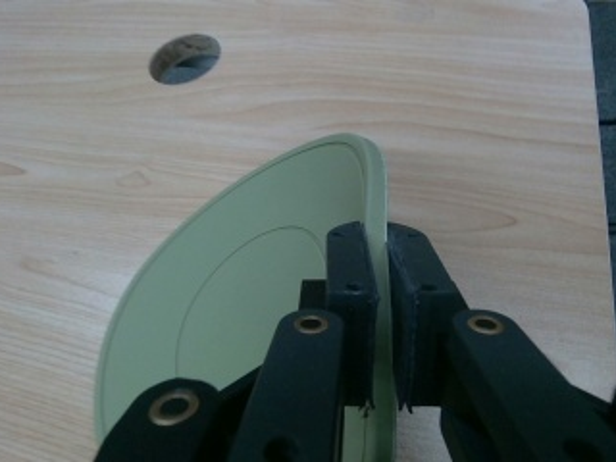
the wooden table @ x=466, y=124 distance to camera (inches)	8.5
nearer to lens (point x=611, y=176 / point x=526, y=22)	point x=526, y=22
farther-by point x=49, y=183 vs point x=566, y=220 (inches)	2.8
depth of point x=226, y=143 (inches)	9.4
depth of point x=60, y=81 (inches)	11.6
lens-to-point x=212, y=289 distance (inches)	7.6
